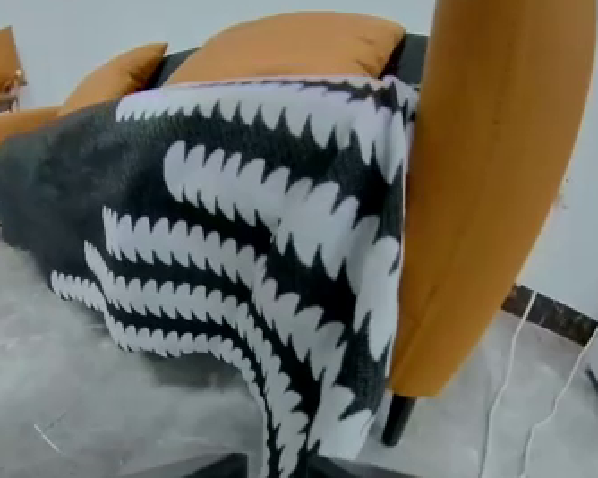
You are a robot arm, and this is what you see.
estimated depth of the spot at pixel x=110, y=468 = 209 millimetres
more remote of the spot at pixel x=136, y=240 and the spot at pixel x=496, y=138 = the spot at pixel x=136, y=240
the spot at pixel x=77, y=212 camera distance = 300 millimetres
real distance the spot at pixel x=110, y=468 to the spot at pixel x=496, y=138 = 483 millimetres
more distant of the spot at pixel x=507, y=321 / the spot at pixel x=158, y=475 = the spot at pixel x=507, y=321
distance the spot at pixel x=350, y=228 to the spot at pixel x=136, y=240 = 199 millimetres
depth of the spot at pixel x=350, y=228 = 154 millimetres
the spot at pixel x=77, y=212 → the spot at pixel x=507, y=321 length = 1009 millimetres
